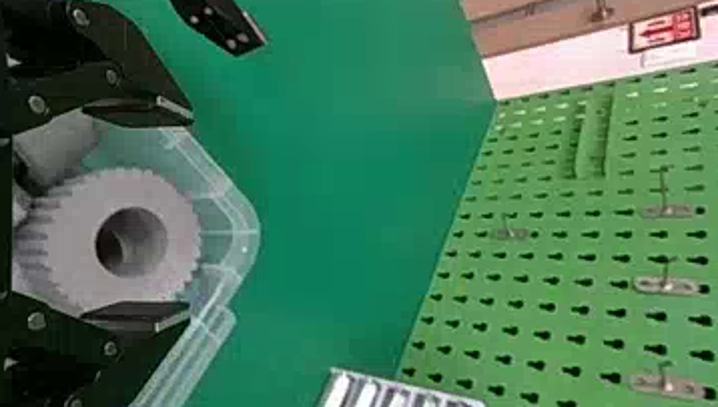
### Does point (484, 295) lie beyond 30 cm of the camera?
Yes

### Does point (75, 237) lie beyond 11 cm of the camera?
Yes

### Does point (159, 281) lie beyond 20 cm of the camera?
Yes

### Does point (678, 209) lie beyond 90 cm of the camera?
No

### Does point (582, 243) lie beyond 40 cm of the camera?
Yes

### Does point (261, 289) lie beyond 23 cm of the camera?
Yes

